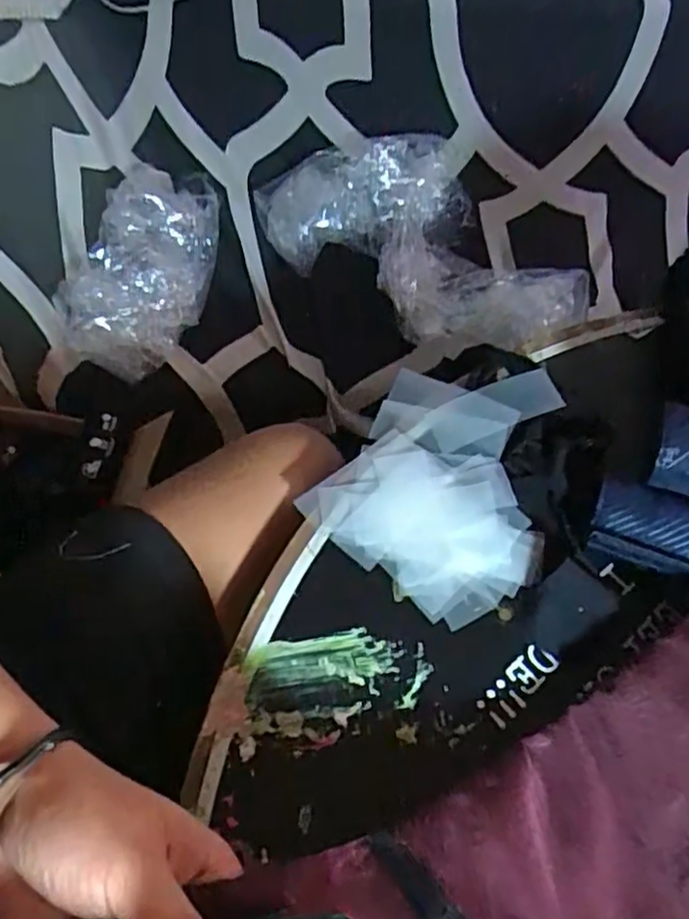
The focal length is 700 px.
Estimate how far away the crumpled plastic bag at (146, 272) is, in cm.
98.6
